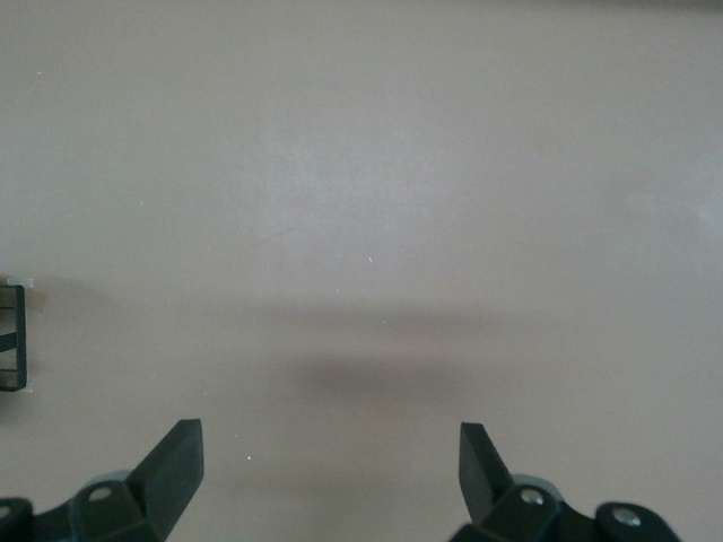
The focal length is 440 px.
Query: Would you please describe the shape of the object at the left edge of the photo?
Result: The visible part is an open, angular frame with straight bars across it.
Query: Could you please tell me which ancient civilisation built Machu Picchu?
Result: Machu Picchu was built by the Inca civilisation.
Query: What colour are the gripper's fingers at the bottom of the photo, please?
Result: Black
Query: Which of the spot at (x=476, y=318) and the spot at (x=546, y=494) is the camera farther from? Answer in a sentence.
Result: Out of the spot at (x=476, y=318) and the spot at (x=546, y=494), the one further from the camera is the spot at (x=476, y=318).
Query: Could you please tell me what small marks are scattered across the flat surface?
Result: Tiny pale specks
